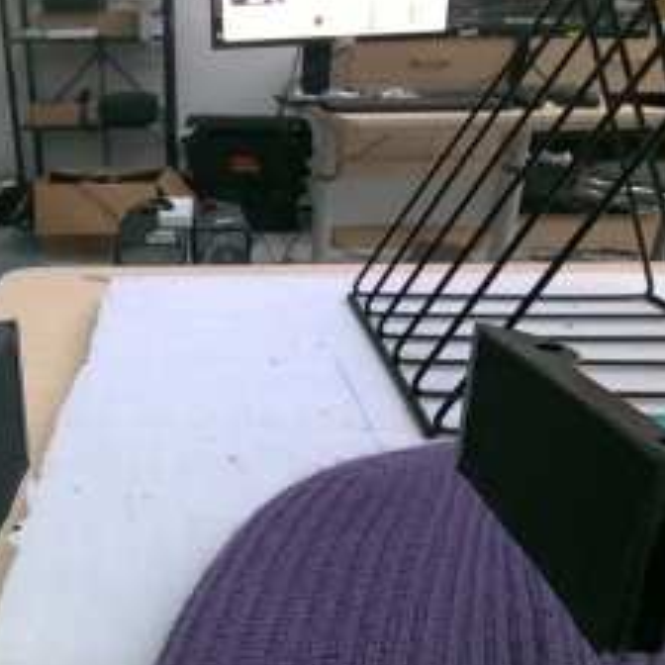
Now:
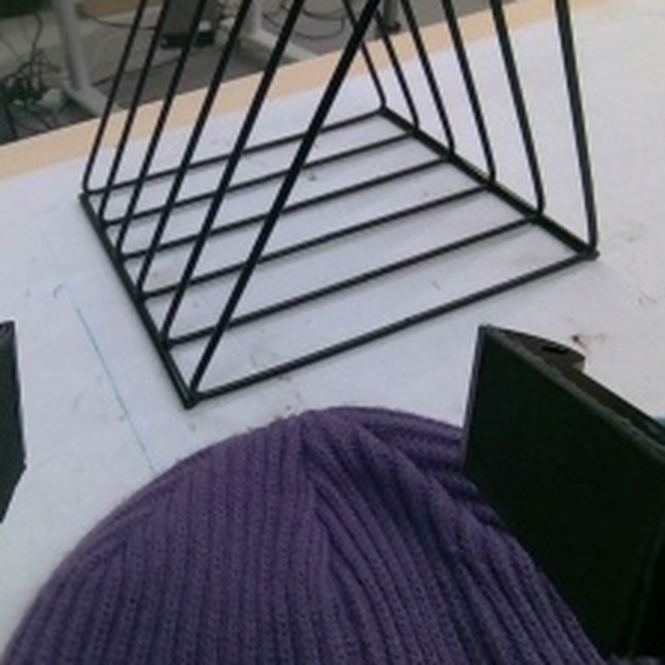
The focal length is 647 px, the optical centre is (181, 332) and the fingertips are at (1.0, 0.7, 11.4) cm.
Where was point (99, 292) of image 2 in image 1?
[357, 352]
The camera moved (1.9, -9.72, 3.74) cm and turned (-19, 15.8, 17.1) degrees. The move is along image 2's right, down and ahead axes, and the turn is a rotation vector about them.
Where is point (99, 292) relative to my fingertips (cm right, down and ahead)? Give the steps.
Same point in image 1: (357, 352)
Lens distortion: small
Corrected for the turn = (357, 352) rotated by (19, -15.8, -17.1) degrees = (145, 108)
Parallax in y = 108 - 292 = -184 px
Pixels from centre = 108 - 332 = -224 px
Depth = (focal length * move down - pixels from centre * move ahead) / parallax = (647 * (-9.72) - (-224) * 3.74) / (-184) = (-6288.84 - (-837.76)) / (-184) = -5451.08 / (-184) = 29.6 cm
Right of the camera = (x - centre x) * depth / focal length = (99 - 181) * 29.6 / 647 = -3.8 cm
Down from the camera = (y - centre y) * depth / focal length = (292 - 332) * 29.6 / 647 = -1.8 cm
Offset = (right, down, depth) - fingertips = (-3.8, -1.8, 29.6) - (1.0, 0.7, 11.4) = (-4.8, -2.5, 18.2) cm
Between the fingers? no
